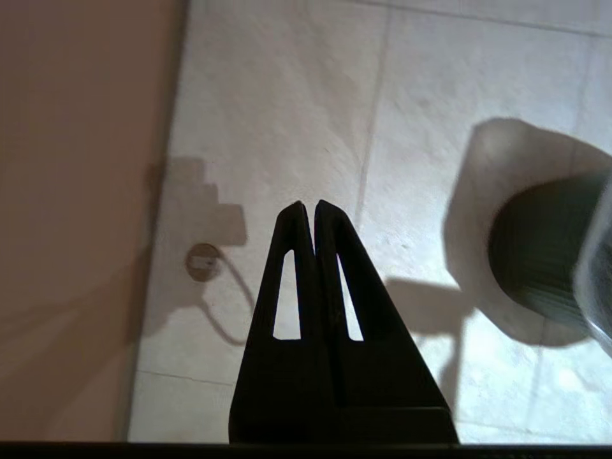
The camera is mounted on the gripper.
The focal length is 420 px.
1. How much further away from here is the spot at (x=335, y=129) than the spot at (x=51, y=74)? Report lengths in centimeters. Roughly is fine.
30
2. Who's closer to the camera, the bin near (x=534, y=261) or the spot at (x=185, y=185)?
bin near (x=534, y=261)
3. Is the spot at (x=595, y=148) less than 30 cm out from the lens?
No
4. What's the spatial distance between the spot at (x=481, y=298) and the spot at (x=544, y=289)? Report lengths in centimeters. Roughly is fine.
13
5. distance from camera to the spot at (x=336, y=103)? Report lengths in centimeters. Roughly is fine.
64
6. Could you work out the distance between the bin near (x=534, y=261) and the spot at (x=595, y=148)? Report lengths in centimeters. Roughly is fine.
25
